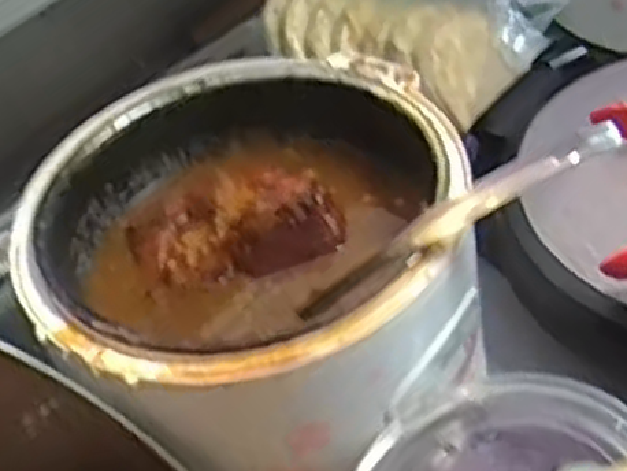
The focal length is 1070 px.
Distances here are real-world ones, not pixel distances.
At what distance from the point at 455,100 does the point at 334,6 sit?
0.143 m

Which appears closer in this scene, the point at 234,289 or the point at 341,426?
the point at 341,426

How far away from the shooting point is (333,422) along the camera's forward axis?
1.852 ft

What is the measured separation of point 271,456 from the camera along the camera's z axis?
0.579m

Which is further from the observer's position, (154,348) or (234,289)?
(234,289)

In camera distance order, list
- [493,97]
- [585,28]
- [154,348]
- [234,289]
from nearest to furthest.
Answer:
1. [154,348]
2. [234,289]
3. [493,97]
4. [585,28]

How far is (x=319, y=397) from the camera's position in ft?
1.808

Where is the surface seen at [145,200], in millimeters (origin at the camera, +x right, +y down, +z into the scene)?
(-104, -23, 693)

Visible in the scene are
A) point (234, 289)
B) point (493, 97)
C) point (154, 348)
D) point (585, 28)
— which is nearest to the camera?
point (154, 348)

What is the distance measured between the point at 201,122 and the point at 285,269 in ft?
0.468

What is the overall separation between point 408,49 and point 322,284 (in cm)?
30.6

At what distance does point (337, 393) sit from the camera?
55.6 cm

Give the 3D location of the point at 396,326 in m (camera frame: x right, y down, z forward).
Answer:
(0.044, 0.047, 0.561)

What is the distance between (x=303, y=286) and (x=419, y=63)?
304 mm

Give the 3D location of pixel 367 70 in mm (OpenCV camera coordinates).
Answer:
(34, -105, 680)

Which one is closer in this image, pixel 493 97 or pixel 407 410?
pixel 407 410

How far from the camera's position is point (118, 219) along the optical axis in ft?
2.258

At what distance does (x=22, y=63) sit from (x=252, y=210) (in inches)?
16.89

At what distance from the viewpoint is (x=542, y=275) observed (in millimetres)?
689

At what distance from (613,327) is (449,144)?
6.18 inches

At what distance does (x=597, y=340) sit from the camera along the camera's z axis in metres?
0.665

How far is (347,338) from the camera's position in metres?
0.540

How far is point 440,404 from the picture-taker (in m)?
0.598
